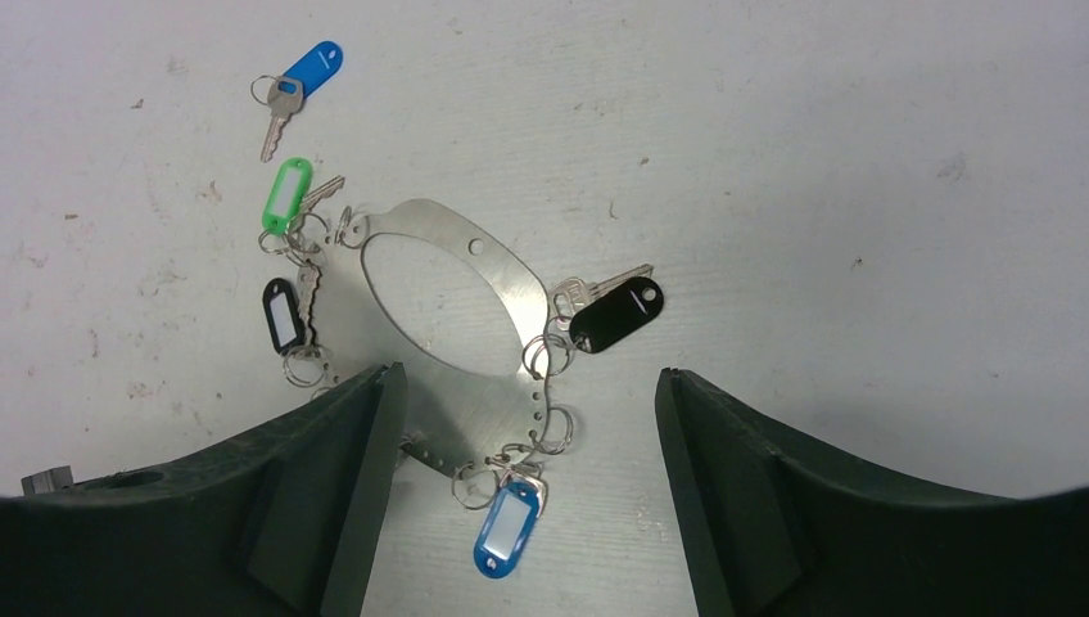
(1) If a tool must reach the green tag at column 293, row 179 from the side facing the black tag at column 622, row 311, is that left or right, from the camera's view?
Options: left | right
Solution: right
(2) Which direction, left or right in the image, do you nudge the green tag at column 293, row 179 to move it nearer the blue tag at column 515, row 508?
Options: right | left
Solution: right
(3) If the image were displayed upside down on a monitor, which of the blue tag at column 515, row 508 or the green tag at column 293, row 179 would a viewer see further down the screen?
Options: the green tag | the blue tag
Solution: the green tag
